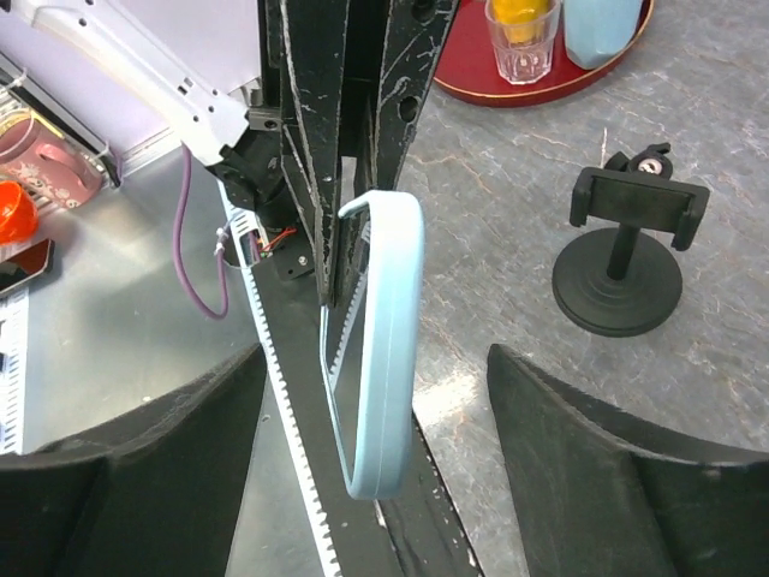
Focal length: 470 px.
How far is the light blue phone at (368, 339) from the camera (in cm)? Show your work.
Real size ≈ 6.8 cm
Opposite edges: (358, 498), (378, 191)
Apparent size = √((378 − 358)² + (498 − 191)²) = 308 px
Depth = focal length × real size ÷ apparent size = 470 × 6.8 ÷ 308 = 10.4 cm
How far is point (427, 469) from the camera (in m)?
0.43
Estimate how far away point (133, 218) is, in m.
0.71
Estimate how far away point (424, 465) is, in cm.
42.9
